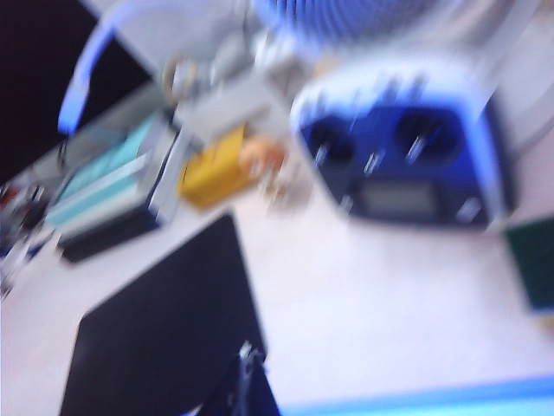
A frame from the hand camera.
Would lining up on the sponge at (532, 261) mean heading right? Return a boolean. True
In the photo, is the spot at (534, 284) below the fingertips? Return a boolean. False
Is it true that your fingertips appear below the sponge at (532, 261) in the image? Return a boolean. True
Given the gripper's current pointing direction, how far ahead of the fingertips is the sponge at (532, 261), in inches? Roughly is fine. 6
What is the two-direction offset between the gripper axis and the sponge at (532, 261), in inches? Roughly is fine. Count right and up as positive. 7, -4
